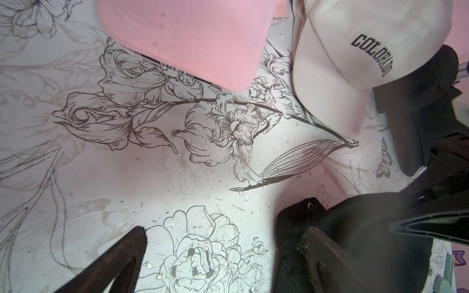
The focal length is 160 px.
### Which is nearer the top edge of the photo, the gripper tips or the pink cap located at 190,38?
the pink cap located at 190,38

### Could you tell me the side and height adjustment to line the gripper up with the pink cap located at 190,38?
2.8 cm left, then 9.8 cm up

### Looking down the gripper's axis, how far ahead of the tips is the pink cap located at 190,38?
about 8.4 cm

